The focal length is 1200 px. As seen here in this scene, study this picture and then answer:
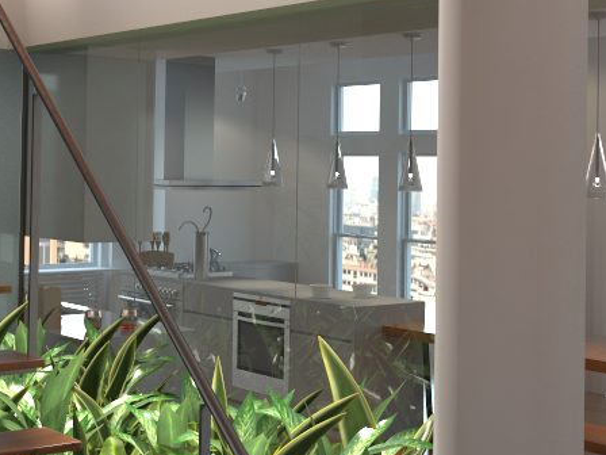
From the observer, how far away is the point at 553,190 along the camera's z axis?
2505mm

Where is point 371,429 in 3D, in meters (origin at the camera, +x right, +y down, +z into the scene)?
(0.20, 0.59, 3.57)

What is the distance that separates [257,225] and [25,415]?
44.5 inches

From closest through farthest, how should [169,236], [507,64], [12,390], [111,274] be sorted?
1. [507,64]
2. [12,390]
3. [169,236]
4. [111,274]

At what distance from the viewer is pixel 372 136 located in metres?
4.23

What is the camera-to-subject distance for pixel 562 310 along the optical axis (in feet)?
8.30

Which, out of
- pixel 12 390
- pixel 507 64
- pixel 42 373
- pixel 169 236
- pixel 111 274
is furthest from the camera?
pixel 111 274

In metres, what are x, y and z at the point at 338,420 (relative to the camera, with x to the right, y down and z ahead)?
(0.10, 0.52, 3.32)

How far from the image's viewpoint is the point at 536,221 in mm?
2494

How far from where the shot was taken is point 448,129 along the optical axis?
2.58 m

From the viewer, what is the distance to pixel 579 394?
259cm

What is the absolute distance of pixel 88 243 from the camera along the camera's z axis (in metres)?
5.88

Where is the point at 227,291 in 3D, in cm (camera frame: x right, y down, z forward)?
(-31, 26, 495)

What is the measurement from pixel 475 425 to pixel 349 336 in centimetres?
182

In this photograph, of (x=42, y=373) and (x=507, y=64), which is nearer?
(x=507, y=64)

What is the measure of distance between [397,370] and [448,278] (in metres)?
1.61

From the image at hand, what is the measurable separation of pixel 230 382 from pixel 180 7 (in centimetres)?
155

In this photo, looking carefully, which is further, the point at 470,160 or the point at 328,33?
the point at 328,33

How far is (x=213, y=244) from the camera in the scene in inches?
198

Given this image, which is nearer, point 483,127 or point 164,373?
point 483,127

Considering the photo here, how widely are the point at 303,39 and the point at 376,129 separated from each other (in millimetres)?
547

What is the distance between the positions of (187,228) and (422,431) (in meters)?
1.80

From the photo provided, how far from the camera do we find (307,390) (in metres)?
4.55
